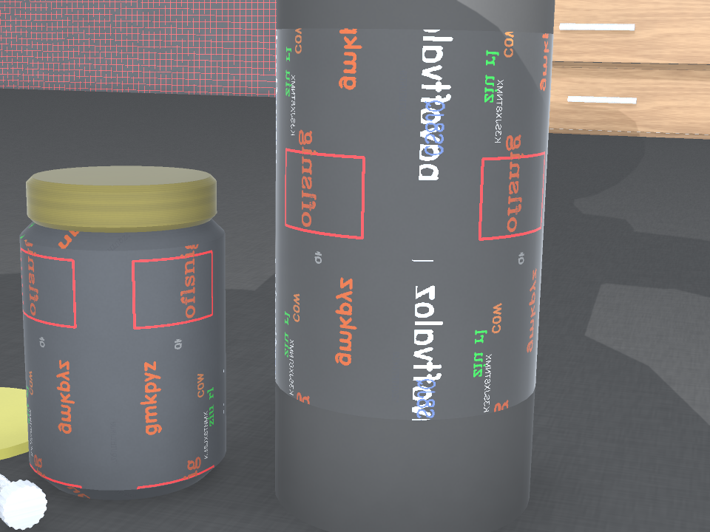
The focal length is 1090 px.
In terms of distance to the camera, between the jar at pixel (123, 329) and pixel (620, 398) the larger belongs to pixel (620, 398).
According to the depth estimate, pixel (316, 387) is 34cm from the camera.
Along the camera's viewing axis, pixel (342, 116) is 32cm out.
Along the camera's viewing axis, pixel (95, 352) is 35cm out.
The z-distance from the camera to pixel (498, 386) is 33cm.
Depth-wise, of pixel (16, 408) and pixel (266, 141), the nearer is pixel (16, 408).
